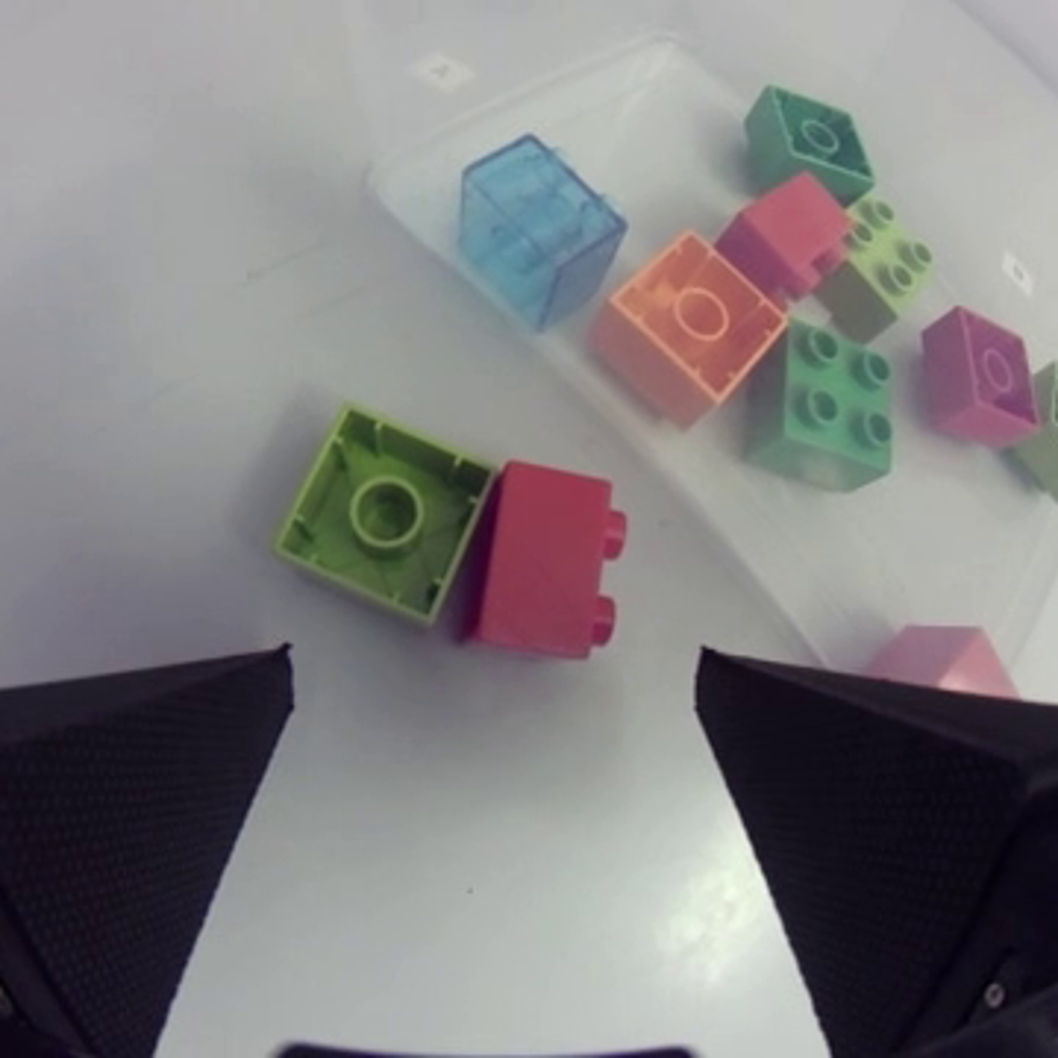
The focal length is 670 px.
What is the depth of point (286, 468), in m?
0.139
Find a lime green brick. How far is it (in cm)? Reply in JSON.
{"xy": [383, 515], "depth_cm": 12.4}
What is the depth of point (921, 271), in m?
0.156
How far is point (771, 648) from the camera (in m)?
0.145
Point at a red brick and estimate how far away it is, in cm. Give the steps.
Position in the image: (542, 553)
Edge pixels: (533, 652), (569, 471)
Span in pixels = √((569 − 533)² + (652 − 471)²) = 185 px
Physical span ≈ 3.1 cm
Depth = focal length × physical span / span in pixels = 670 × 3.1 / 185 = 11.2 cm
